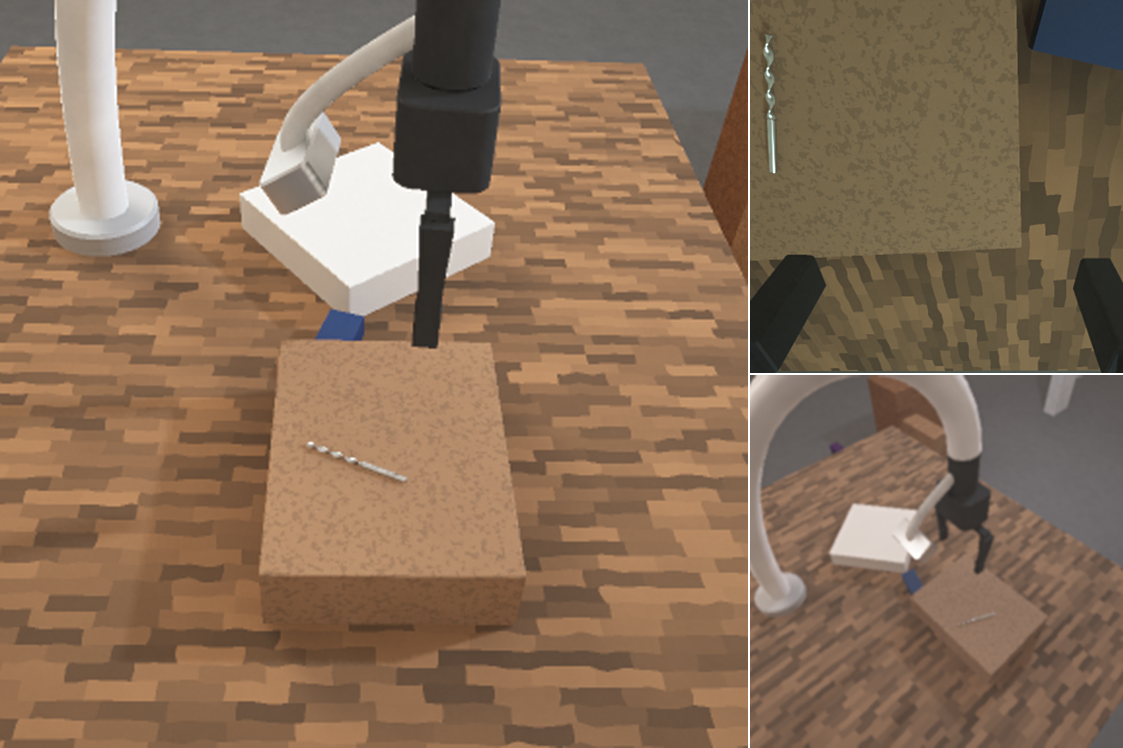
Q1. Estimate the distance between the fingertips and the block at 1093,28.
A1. About 129 mm.

